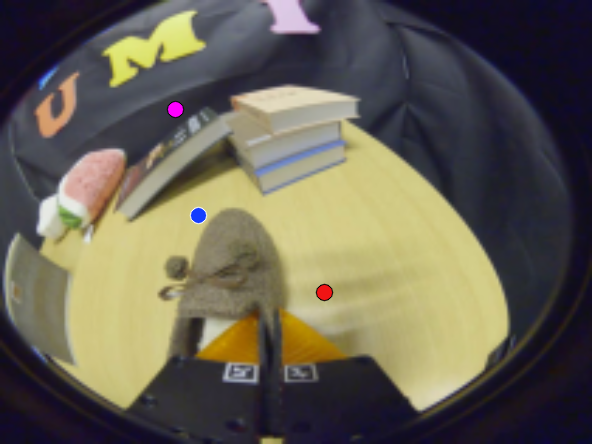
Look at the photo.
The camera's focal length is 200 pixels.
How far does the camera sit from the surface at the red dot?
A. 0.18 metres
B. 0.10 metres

A

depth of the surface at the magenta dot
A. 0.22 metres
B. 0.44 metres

B

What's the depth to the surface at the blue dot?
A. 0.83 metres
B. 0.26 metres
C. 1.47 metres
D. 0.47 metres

B

